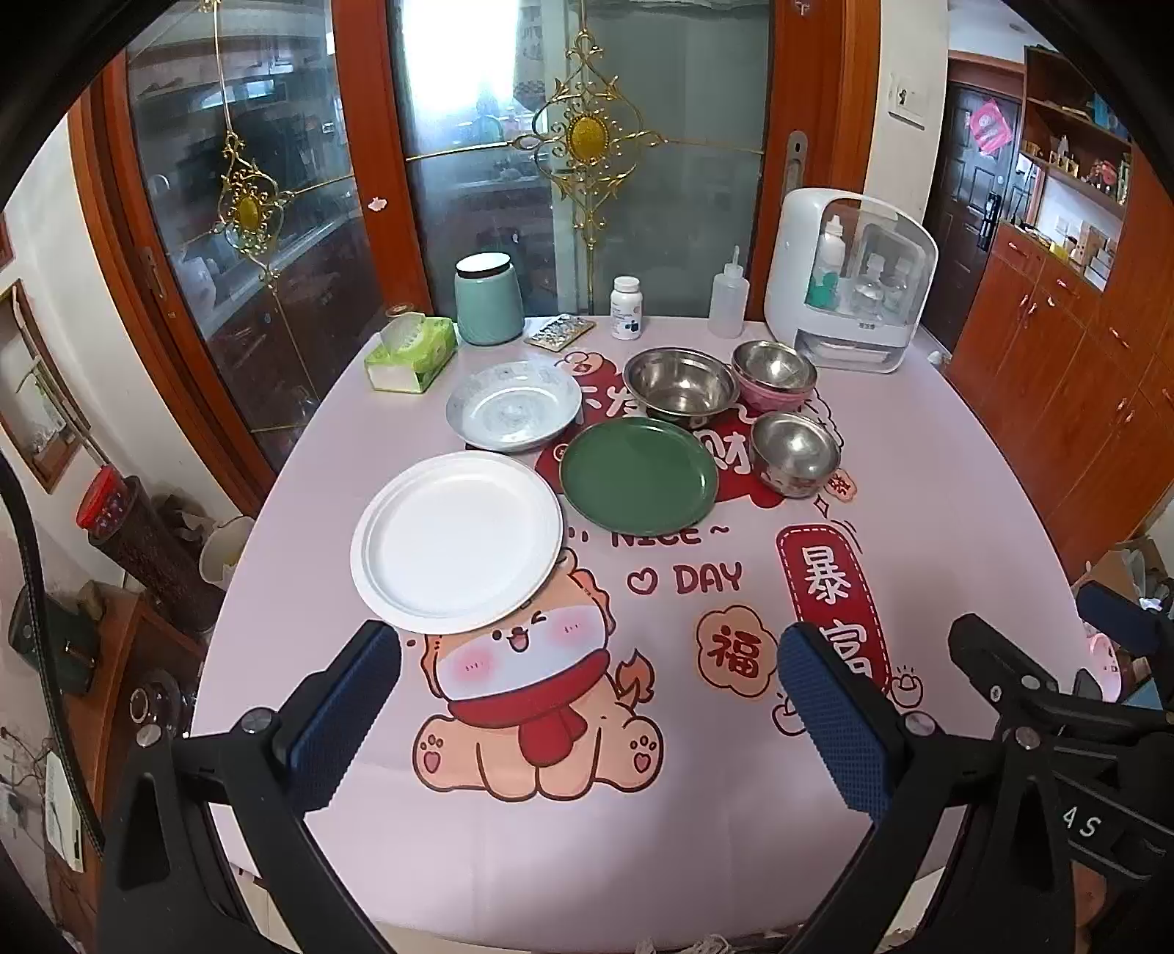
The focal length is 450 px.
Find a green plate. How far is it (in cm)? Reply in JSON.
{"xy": [633, 475], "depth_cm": 51.0}
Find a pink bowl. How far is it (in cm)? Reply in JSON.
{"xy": [764, 398], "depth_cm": 54.4}
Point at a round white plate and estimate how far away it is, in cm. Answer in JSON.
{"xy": [458, 541], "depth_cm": 46.2}
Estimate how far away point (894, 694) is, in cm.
33.0
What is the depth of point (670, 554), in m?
0.45
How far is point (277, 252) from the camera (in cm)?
66.8
